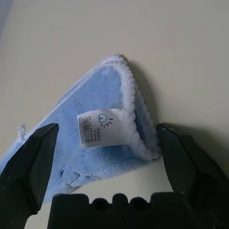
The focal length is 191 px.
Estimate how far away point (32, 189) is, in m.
0.08
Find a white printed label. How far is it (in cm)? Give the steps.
Pixel: (101, 128)
Endpoints: (80, 131), (122, 125)
Apparent size = sqrt((122 - 80)^2 + (131 - 125)^2) = 42 px
True size: about 2.5 cm
Depth = focal length * true size / apparent size = 191 * 2.5 / 42 = 11.4 cm
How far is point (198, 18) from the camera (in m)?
0.10
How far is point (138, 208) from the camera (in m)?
0.07
